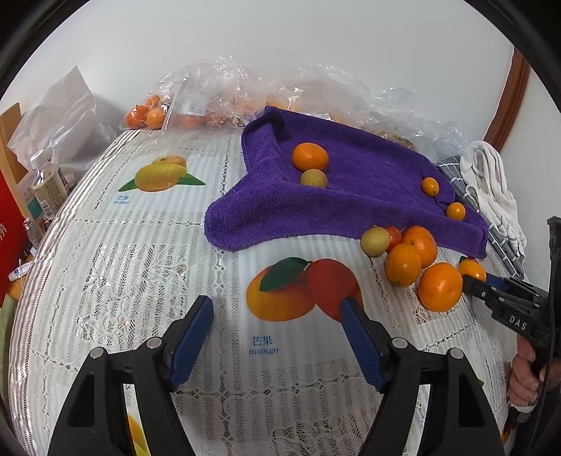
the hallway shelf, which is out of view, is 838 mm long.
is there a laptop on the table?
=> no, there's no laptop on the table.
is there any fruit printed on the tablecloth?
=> yes, the tablecloth has fruit printed on it.
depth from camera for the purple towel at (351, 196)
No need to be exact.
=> 158 mm
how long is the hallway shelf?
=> 838 mm
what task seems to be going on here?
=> it looks like small round fruits are being picked up and sorted or moved around on a table.
